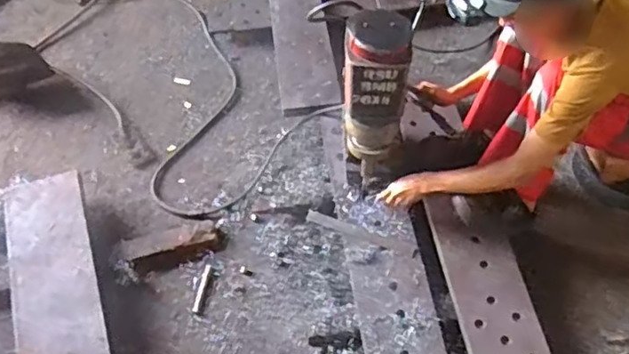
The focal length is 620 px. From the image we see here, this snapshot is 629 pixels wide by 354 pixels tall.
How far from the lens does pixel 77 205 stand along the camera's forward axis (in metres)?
1.869

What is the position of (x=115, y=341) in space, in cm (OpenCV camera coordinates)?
(-50.4, 41.8, 164.2)

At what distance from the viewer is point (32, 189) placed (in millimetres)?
1862

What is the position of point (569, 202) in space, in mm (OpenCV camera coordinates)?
(822, 82, 1931)

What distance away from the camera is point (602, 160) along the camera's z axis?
5.784 feet

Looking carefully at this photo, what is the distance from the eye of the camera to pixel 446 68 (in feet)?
7.558

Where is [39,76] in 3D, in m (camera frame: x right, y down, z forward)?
(-0.965, -0.359, 2.250)

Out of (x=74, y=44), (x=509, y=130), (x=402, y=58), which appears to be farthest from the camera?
(x=74, y=44)

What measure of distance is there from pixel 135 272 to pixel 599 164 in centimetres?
138.6

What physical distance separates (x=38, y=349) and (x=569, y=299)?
1379 mm

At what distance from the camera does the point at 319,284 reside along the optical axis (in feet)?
5.781

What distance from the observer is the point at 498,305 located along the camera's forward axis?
161.0 cm

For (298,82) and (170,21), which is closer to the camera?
(298,82)

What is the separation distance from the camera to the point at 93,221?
1923mm

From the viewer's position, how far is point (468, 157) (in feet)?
5.896

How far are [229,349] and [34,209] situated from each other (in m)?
0.688

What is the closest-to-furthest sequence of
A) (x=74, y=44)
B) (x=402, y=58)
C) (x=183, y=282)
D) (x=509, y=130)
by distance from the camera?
(x=402, y=58), (x=509, y=130), (x=183, y=282), (x=74, y=44)

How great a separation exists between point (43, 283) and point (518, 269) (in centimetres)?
127.8

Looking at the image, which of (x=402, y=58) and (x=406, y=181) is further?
(x=406, y=181)

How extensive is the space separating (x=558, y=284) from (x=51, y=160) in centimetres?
163.1

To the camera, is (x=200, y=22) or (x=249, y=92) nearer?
(x=249, y=92)

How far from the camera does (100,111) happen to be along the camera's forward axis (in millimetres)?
2187

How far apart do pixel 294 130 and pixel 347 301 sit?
65.8 cm
